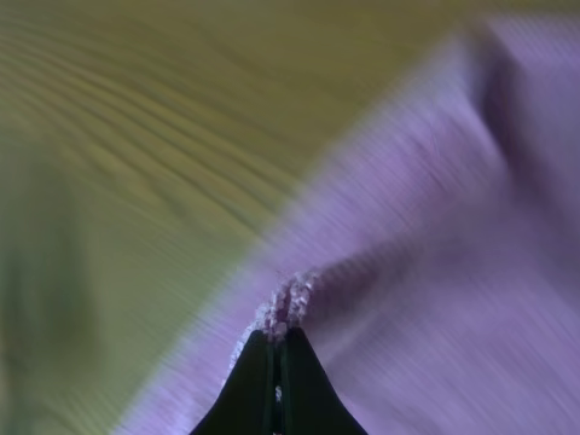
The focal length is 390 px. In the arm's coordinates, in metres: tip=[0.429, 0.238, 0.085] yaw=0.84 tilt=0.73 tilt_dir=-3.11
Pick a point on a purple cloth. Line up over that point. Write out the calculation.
Purple cloth: at (473, 224)
Where the gripper would land: (382, 308)
Error right in the picture ≈ 0.037 m
Error up in the picture ≈ 0.037 m
Picture right, in the arm's axes = (cos(yaw), sin(yaw)) = (cos(0.84), sin(0.84)) = (0.667, 0.745)
Picture up, in the arm's axes = (-sin(yaw), cos(yaw)) = (-0.745, 0.667)
Move = error right * picture right + error up * picture up = 0.037 * (0.667, 0.745) + 0.037 * (-0.745, 0.667) = (-0.003, 0.052) m
Goal = tip + move = (0.429, 0.238) + (-0.003, 0.052) = (0.426, 0.290) m
Length of the move = sqrt((-0.003)^2 + 0.052^2) = 0.052 m
Lined up before the move (within 0.02 m)? 0.052 >= 0.02, so no
